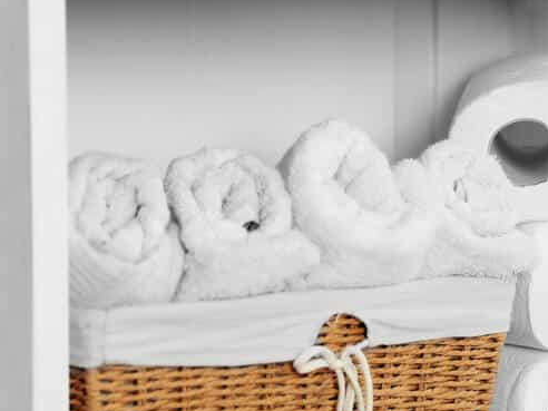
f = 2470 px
the toilet paper roll at (538,131) depth value: 1.91m
real distance the folded terry towel at (353,209) to the toilet paper roll at (538,131): 0.29m
the folded terry towel at (353,209) distance to camera: 1.65m
range to the rope drawstring tie: 1.68m
distance between the rope drawstring tie at (346,404) and the surface at (16,2): 0.36m
the surface at (367,324) depth estimate: 1.68m
Euclidean distance the surface at (367,324) to the surface at (146,51): 0.30m
